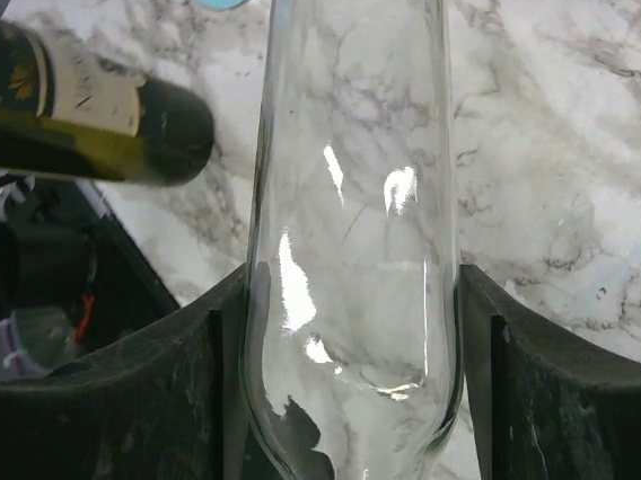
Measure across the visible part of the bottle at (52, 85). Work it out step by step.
Physical size ≈ 7.0 cm
Edges: (41, 173), (59, 38)
Size in pixels = √((59 - 41)² + (173 - 38)²) = 136 px
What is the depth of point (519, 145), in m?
0.264
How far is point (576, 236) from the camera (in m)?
0.251
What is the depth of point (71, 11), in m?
0.407
